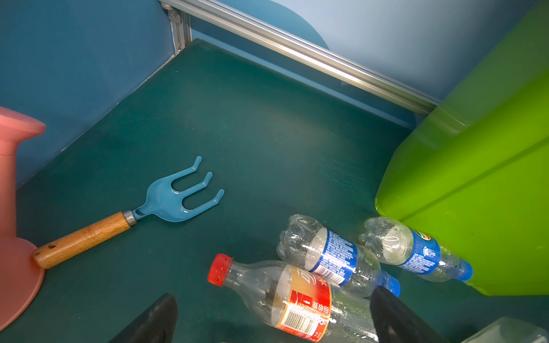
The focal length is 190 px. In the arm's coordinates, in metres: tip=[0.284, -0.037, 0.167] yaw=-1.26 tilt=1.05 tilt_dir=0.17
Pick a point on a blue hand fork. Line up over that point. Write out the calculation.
Blue hand fork: pixel (163, 204)
Spot straight below the gripper: (236, 309)
Error right in the picture ≈ -0.106 m
Error up in the picture ≈ 0.110 m
Picture right, in the arm's axes = (cos(yaw), sin(yaw)) = (cos(-1.26), sin(-1.26)) = (0.306, -0.952)
Picture up, in the arm's axes = (-sin(yaw), cos(yaw)) = (0.952, 0.306)
Move = error right × picture right + error up × picture up = -0.106 × (0.306, -0.952) + 0.110 × (0.952, 0.306) = (0.072, 0.135) m
New position = tip + move = (0.284, -0.037) + (0.072, 0.135) = (0.356, 0.098) m
Distance to move = √(0.072² + 0.135²) = 0.153 m
Lined up before moving (within 0.02 m)? 0.153 ≥ 0.02, so no
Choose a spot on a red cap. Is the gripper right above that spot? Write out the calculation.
Red cap: pixel (222, 261)
Spot straight below the gripper: (236, 309)
Error right in the picture ≈ -0.022 m
Error up in the picture ≈ 0.040 m
Picture right, in the arm's axes = (cos(yaw), sin(yaw)) = (cos(-1.26), sin(-1.26)) = (0.306, -0.952)
Picture up, in the arm's axes = (-sin(yaw), cos(yaw)) = (0.952, 0.306)
Move = error right × picture right + error up × picture up = -0.022 × (0.306, -0.952) + 0.040 × (0.952, 0.306) = (0.031, 0.033) m
New position = tip + move = (0.284, -0.037) + (0.031, 0.033) = (0.315, -0.004) m
Distance to move = √(0.031² + 0.033²) = 0.045 m
Lined up (within 0.02 m)? 0.045 ≥ 0.02, so no
